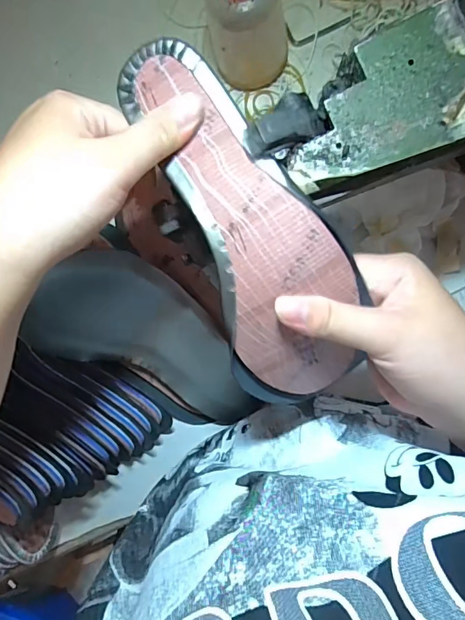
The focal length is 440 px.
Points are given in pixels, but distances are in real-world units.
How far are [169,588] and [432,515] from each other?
0.421ft

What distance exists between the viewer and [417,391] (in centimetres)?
22.5

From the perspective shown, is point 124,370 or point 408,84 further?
point 124,370

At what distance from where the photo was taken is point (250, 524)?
22.4cm

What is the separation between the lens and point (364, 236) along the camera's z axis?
40.3 cm

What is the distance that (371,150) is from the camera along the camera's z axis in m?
0.229

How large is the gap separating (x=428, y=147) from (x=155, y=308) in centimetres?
24.1

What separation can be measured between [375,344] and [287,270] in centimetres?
5.8

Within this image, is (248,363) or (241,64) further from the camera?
(241,64)

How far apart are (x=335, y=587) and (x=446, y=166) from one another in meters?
0.349

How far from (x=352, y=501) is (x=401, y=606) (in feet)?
0.164

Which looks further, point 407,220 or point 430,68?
point 407,220

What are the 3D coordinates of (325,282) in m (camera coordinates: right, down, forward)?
(0.050, -0.015, 0.238)

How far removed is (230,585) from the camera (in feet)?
0.632

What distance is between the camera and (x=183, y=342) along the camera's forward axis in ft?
1.313

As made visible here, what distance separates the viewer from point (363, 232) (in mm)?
402

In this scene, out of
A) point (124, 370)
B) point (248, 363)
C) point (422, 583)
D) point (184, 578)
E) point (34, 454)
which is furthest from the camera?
point (124, 370)

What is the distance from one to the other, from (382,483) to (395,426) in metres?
0.096

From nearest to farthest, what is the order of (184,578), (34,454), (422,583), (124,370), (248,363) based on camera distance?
(422,583) → (184,578) → (248,363) → (34,454) → (124,370)

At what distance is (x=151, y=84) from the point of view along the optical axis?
23.1 cm

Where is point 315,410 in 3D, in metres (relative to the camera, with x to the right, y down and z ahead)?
(0.069, 0.083, 0.368)

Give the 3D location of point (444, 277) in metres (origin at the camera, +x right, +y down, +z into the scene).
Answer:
(0.196, -0.030, 0.408)

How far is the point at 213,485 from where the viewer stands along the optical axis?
0.926 feet
